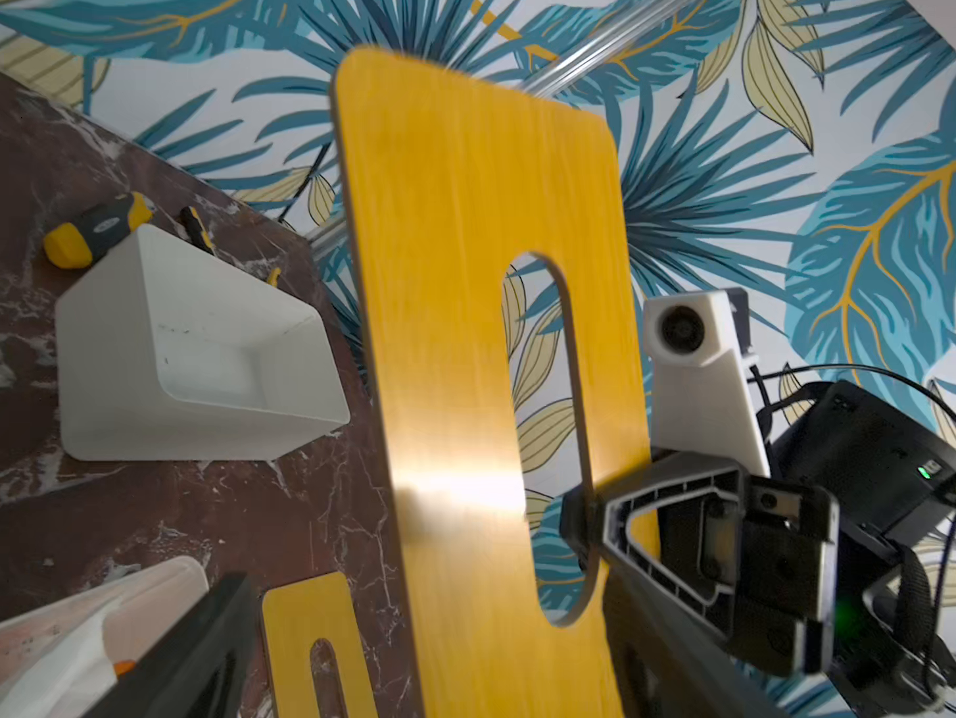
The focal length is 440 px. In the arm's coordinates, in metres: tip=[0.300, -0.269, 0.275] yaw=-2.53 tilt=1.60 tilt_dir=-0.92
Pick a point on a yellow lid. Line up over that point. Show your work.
Yellow lid: at (454, 490)
Going straight down, the gripper lands: below the image
Error right in the image ≈ 0.000 m
Error up in the image ≈ 0.023 m
Image right, in the arm's axes = (cos(yaw), sin(yaw)) = (cos(-2.53), sin(-2.53)) = (-0.819, -0.574)
Image up, in the arm's axes = (-sin(yaw), cos(yaw)) = (0.574, -0.819)
Move = error right * image right + error up * image up = 0.000 * (-0.819, -0.574) + 0.023 * (0.574, -0.819) = (0.013, -0.019) m
Goal = tip + move = (0.300, -0.269) + (0.013, -0.019) = (0.313, -0.288) m
Length of the move = sqrt(0.013^2 + (-0.019)^2) = 0.023 m
Lined up before moving (within 0.02 m)? 0.023 >= 0.02, so no
